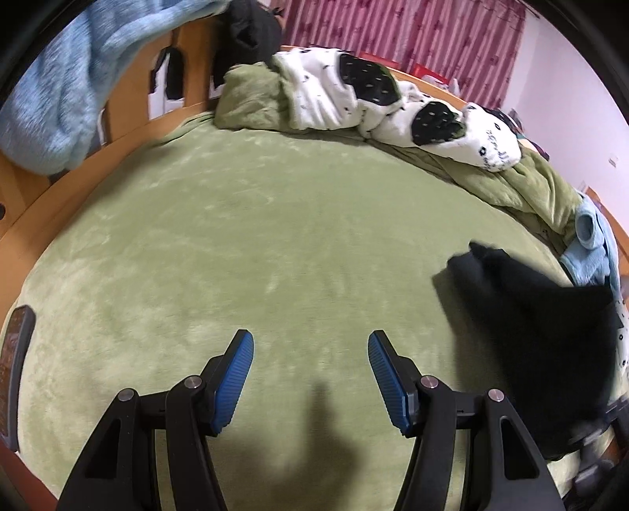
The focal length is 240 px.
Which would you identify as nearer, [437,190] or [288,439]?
[288,439]

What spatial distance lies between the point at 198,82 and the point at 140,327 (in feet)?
1.965

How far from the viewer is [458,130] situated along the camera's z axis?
17.21 inches

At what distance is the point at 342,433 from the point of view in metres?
0.137

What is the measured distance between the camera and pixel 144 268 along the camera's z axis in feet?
0.614

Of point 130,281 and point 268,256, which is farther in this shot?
point 268,256

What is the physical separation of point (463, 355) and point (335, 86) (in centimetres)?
56.0

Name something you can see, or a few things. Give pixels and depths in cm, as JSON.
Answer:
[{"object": "green fleece blanket", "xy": [274, 219], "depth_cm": 27.5}]

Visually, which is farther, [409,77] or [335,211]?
[409,77]

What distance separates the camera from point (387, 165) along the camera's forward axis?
1.594 ft

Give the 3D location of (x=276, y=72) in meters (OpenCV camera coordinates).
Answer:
(-0.080, -0.468, 0.413)

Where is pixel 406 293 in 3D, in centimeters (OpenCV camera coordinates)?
(9.9, 2.1, 23.8)

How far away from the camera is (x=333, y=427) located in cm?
14.0

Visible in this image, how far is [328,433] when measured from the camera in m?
0.136

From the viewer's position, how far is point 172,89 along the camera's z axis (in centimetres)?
41.7

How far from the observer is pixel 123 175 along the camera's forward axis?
0.280 m

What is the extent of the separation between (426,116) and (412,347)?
563 millimetres

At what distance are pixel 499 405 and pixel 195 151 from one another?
0.492 meters
